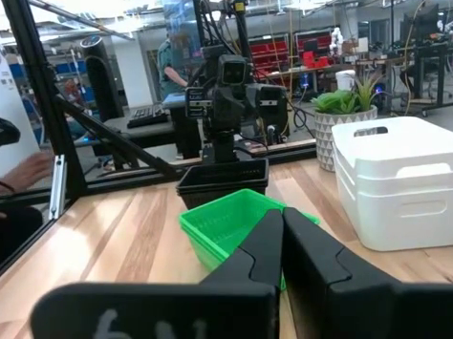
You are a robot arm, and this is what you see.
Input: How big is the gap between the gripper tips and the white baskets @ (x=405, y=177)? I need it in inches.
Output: 11.6
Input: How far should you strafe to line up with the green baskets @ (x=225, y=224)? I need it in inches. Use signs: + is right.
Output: -2.0
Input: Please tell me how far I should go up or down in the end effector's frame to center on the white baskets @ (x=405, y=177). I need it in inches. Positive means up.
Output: -3.1
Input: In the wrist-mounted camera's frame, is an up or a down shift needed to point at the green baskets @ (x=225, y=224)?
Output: down
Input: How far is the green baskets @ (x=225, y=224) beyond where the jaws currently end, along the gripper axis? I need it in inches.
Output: 11.8
